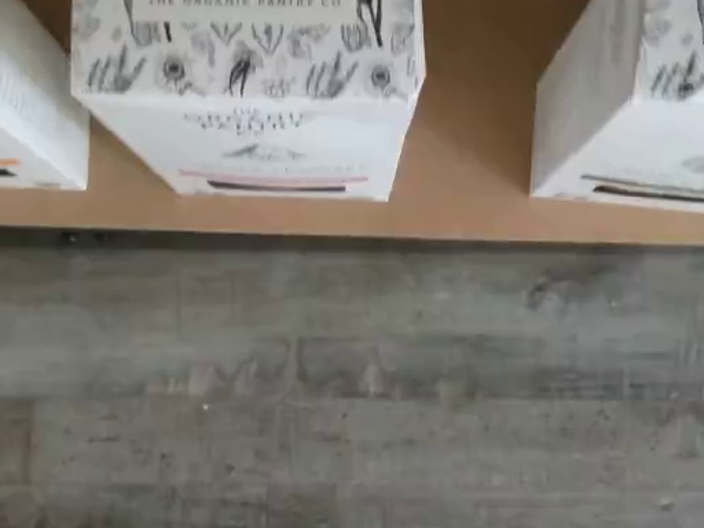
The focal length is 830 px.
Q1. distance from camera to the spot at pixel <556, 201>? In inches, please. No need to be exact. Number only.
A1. 18

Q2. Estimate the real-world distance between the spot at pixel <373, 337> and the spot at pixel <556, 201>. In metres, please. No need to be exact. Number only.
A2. 0.14

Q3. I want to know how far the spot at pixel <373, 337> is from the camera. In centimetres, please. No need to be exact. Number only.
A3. 53

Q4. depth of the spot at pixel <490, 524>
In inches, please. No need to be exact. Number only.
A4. 20

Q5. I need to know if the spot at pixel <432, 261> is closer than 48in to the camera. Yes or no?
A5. yes

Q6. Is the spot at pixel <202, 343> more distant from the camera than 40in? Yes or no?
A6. no

